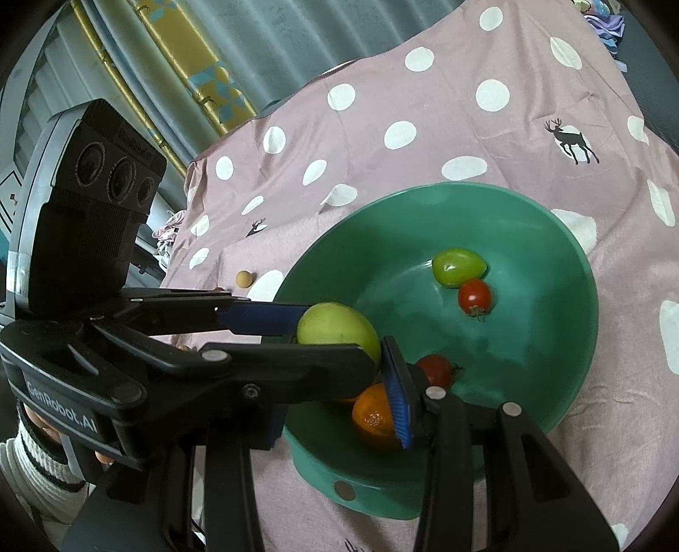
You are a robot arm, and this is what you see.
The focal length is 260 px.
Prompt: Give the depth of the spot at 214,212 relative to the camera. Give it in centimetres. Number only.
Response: 69.5

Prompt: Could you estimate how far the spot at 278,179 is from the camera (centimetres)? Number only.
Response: 61.8

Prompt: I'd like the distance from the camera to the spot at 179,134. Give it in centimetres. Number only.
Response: 85.9

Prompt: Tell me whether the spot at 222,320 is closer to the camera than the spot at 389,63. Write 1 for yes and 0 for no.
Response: 1

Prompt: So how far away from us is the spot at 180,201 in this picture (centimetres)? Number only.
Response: 121.3

